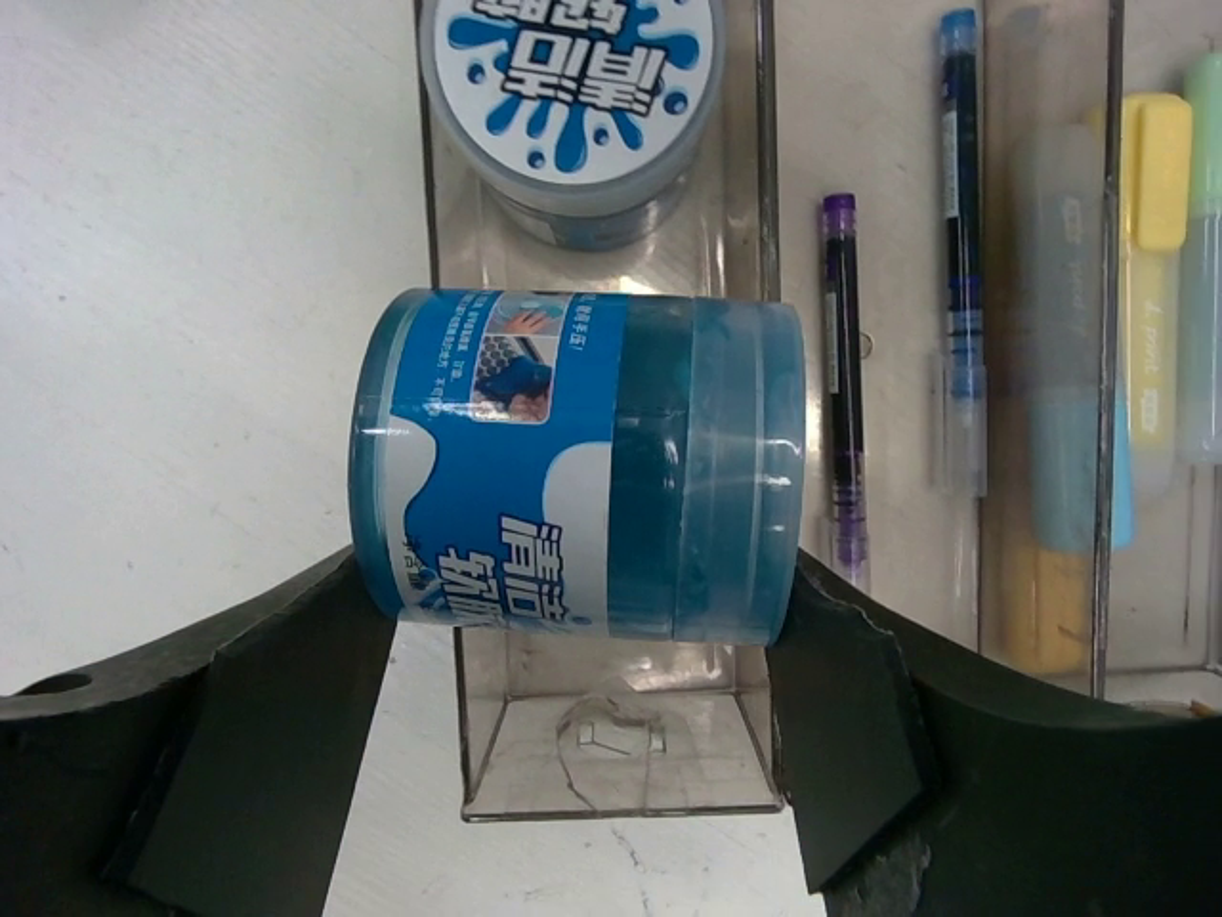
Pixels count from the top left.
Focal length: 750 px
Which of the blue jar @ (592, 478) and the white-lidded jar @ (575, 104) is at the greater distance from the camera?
the white-lidded jar
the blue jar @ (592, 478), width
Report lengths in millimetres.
69 millimetres
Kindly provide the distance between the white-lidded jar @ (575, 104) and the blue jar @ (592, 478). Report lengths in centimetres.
8.9 centimetres
